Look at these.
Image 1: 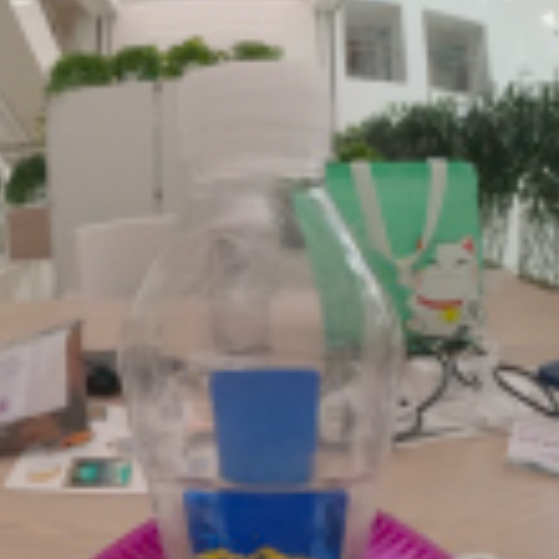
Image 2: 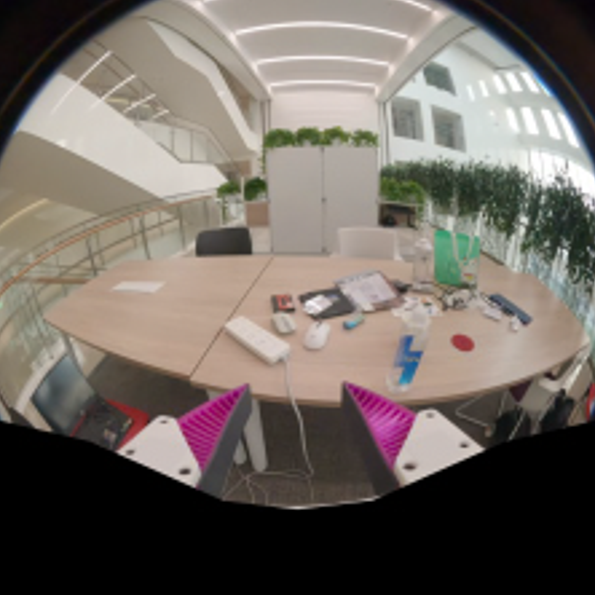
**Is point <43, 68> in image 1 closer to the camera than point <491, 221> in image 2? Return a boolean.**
False

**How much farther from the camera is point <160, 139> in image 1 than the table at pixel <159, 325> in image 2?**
1.93 m

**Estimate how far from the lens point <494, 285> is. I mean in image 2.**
1.00 m

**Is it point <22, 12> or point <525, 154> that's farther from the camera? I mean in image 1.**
Point <22, 12>

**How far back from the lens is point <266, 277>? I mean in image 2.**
1.14 m

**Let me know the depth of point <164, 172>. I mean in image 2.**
3.16 m

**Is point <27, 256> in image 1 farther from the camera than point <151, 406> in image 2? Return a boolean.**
True

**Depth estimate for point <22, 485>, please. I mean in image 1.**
0.28 m

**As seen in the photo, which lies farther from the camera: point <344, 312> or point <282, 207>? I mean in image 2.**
Point <282, 207>

